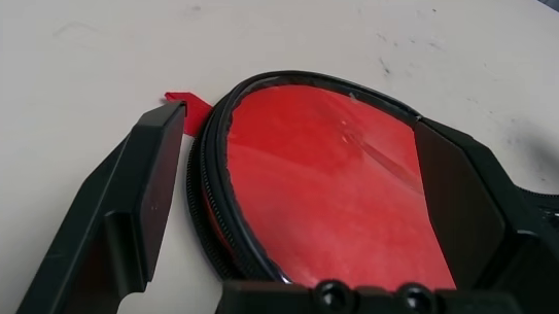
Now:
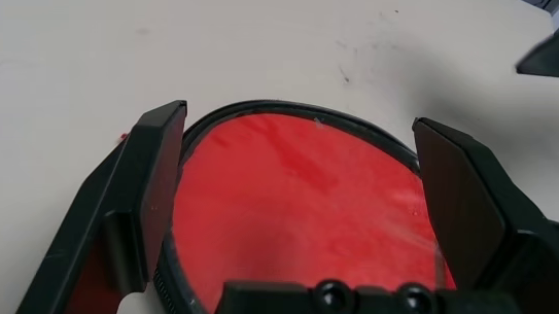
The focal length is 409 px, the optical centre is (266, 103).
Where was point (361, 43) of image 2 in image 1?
[401, 37]
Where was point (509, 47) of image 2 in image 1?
[543, 55]
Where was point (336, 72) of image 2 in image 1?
[376, 63]
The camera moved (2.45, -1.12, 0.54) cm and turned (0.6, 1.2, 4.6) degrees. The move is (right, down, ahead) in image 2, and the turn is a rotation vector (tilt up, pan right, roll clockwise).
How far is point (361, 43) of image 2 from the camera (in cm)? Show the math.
Same point in image 1: (401, 37)
Lens distortion: small
With the camera's turn undone = (401, 37) rotated by (-0.6, -1.2, -4.6) degrees = (386, 32)
Disparity in x = 386 - 361 = 25 px
Pixels from centre = 386 - 266 = 120 px
Depth = (focal length * move right - pixels from centre * move ahead) / disparity = (409 * 2.45 - 120 * 0.54) / 25 = (1002.05 - 64.8) / 25 = 937.25 / 25 = 37.5 cm
